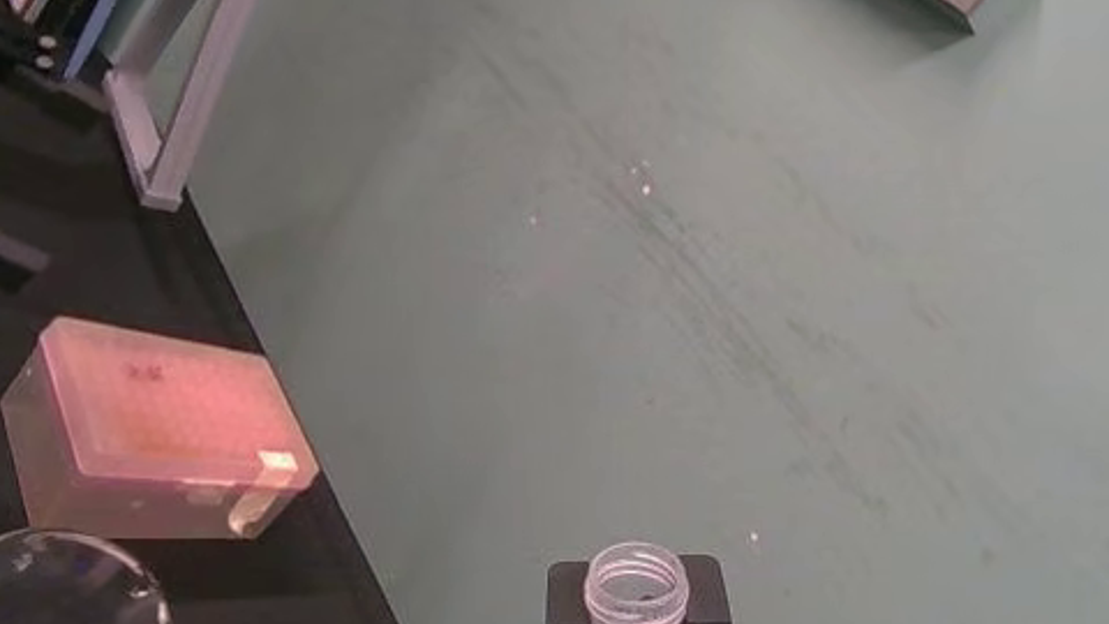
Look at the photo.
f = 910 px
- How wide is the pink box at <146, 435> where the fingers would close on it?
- 9.2 centimeters
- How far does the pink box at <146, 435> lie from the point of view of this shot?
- 38.3 centimeters
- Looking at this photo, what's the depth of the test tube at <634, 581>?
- 15.0 centimeters
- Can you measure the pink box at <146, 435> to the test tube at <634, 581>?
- 30.4 centimeters
